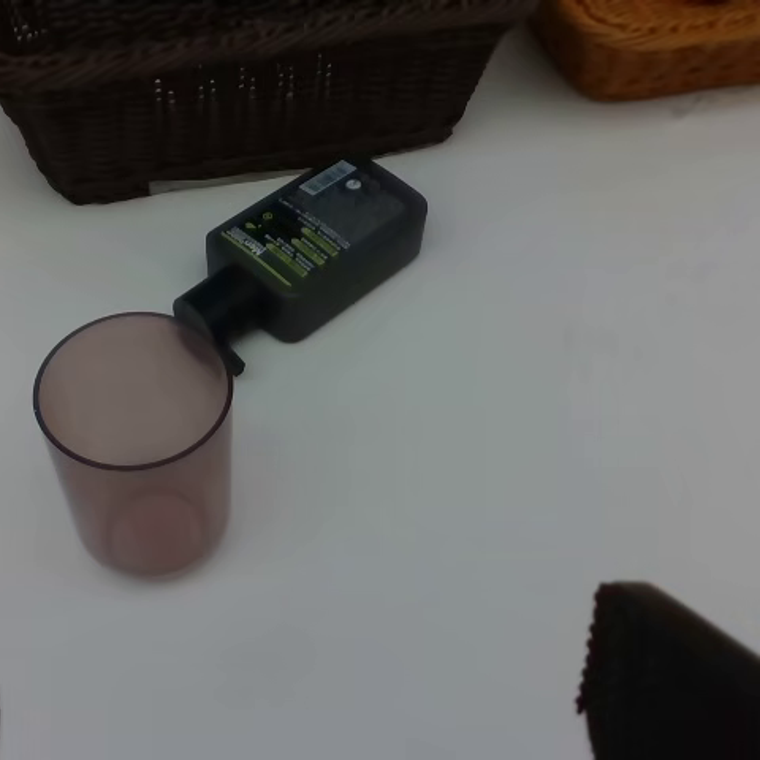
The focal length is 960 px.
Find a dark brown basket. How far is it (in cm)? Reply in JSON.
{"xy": [224, 111], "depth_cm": 49.6}
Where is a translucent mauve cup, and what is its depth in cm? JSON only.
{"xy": [135, 445], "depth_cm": 39.2}
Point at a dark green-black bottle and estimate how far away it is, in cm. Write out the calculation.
Position in the image: (309, 247)
Opposite edges: (260, 200), (339, 312)
Size in pixels = √((339 − 260)² + (312 − 200)²) = 137 px
Physical size ≈ 6.8 cm
Distance from the camera = focal length × physical size ÷ size in pixels = 960 × 6.8 ÷ 137 = 47.6 cm
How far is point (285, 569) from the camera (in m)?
0.397
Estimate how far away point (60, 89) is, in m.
0.450
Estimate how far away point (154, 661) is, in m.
0.373
